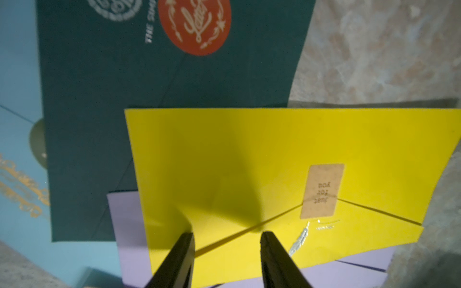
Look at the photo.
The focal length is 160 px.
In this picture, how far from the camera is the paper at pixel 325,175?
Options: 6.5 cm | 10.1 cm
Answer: 10.1 cm
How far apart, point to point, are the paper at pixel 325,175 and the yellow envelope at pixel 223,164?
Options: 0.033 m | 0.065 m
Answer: 0.065 m
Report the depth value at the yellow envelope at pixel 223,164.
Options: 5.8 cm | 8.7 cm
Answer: 8.7 cm
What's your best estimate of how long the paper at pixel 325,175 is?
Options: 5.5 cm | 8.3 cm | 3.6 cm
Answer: 3.6 cm
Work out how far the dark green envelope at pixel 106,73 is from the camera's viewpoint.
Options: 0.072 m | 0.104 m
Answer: 0.072 m
